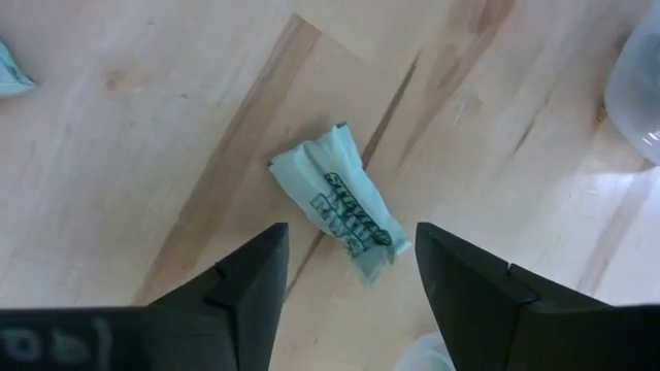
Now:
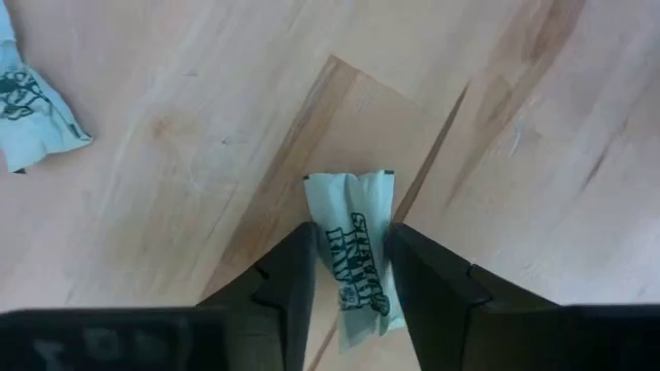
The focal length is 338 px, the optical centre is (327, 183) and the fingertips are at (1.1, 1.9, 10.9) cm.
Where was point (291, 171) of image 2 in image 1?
[254, 127]
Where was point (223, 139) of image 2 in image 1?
[183, 93]
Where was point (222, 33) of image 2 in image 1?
out of view
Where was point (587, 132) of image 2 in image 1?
[519, 102]
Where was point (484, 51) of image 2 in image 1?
[436, 21]
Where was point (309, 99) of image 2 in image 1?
[274, 54]
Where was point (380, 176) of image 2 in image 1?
[335, 133]
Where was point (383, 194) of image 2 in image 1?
[345, 146]
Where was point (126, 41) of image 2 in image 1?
out of view
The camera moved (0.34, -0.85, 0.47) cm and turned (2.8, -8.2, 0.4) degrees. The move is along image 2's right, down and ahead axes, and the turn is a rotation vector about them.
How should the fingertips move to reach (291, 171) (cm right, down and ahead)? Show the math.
Same point in image 1: (254, 127)
Lens distortion: small
With the camera's turn undone = (254, 127) rotated by (-2.8, 8.2, -0.4) degrees = (303, 145)
Disparity in y = 145 − 171 = -26 px
Pixels from centre = 145 − 183 = -38 px
Depth = (focal length × move down − pixels from centre × move ahead) / disparity = (338 × (-0.85) − (-38) × 0.47) / (-26) = (-287.3 − (-17.86)) / (-26) = -269.44 / (-26) = 10.4 cm
Right of the camera = (x − centre x) × depth / focal length = (291 − 327) × 10.4 / 338 = -1.1 cm
Down from the camera = (y − centre y) × depth / focal length = (171 − 183) × 10.4 / 338 = -0.4 cm
Offset = (right, down, depth) − fingertips = (-1.1, -0.4, 10.4) − (1.1, 1.9, 10.9) = (-2.2, -2.3, -0.5) cm
Between the fingers? no
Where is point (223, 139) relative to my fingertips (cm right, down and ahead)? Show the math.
Same point in image 1: (183, 93)
Lens distortion: small
With the camera's turn undone = (183, 93) rotated by (-2.8, 8.2, -0.4) degrees = (238, 115)
Disparity in y = 115 − 139 = -24 px
Pixels from centre = 115 − 183 = -68 px
Depth = (focal length × move down − pixels from centre × move ahead) / disparity = (338 × (-0.85) − (-68) × 0.47) / (-24) = (-287.3 − (-31.96)) / (-24) = -255.34 / (-24) = 10.6 cm
Right of the camera = (x − centre x) × depth / focal length = (223 − 327) × 10.6 / 338 = -3.3 cm
Down from the camera = (y − centre y) × depth / focal length = (139 − 183) × 10.6 / 338 = -1.4 cm
Offset = (right, down, depth) − fingertips = (-3.3, -1.4, 10.6) − (1.1, 1.9, 10.9) = (-4.4, -3.3, -0.3) cm
Between the fingers? no
